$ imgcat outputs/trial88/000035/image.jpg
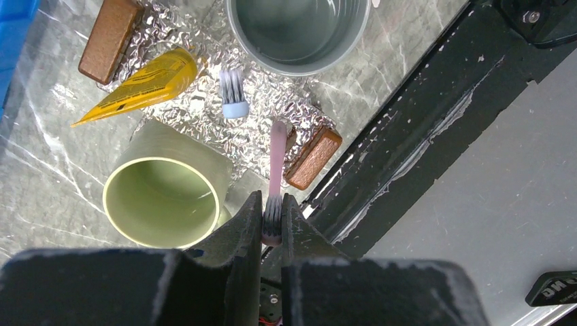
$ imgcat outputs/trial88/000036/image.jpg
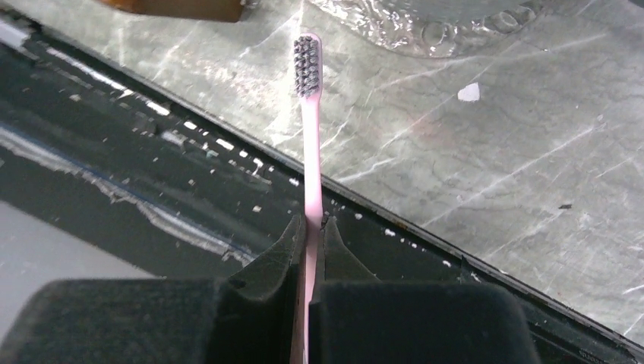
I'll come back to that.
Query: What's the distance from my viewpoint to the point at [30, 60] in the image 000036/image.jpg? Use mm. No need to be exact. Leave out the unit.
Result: 178
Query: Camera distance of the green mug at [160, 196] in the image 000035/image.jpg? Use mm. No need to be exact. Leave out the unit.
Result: 308
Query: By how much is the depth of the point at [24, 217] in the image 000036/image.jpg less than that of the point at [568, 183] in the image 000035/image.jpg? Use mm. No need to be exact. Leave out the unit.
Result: 174
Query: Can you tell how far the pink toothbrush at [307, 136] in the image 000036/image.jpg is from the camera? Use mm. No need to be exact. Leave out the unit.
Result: 124
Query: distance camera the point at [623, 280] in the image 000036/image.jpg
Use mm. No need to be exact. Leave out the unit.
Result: 179
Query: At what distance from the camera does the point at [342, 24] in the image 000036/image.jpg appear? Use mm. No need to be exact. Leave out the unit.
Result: 149
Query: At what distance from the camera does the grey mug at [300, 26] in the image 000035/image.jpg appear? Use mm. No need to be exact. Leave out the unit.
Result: 257
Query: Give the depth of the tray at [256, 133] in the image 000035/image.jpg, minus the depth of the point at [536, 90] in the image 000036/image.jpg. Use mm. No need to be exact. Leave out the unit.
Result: 95
